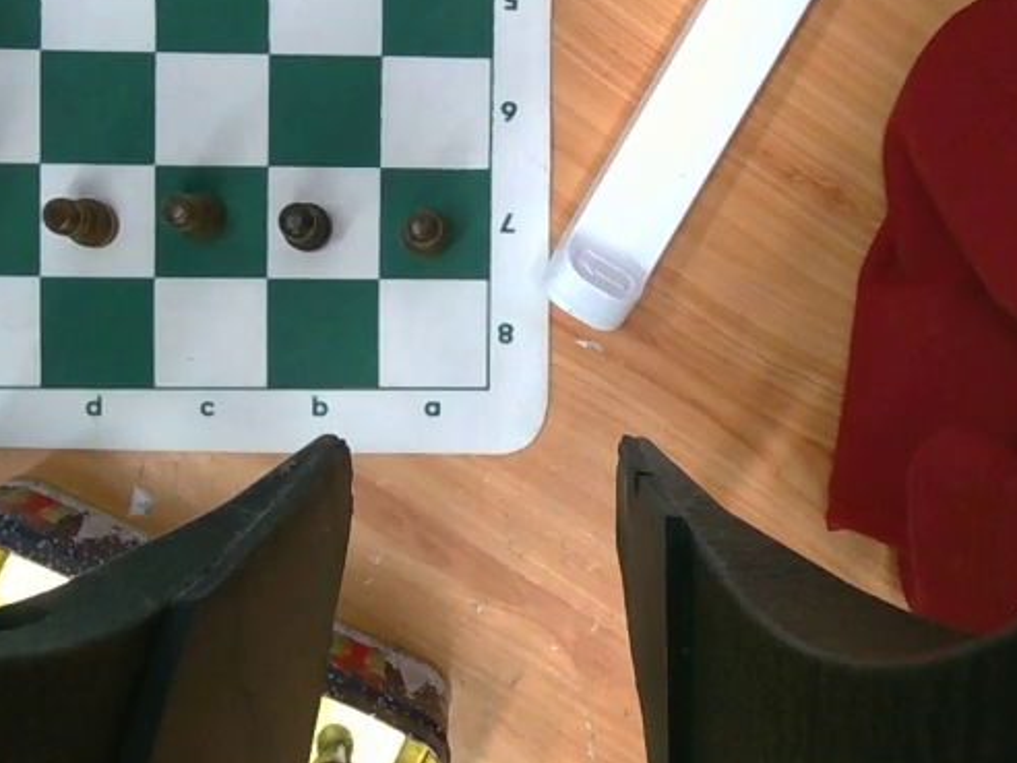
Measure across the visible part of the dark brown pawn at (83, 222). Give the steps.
Real size ~ 2.2 cm
Edge pixels: (44, 219), (116, 225)
Apparent size = sqrt((116 - 44)**2 + (225 - 219)**2) = 72 px
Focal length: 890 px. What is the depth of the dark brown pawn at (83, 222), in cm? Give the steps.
Distance = focal length * real size / apparent size = 890 * 2.2 / 72 = 27.2 cm
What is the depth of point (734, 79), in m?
0.284
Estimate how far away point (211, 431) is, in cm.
29.6
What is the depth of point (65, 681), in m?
0.054
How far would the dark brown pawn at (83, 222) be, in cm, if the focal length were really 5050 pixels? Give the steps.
Distance = focal length * real size / apparent size = 5050 * 2.2 / 72 = 154.3 cm
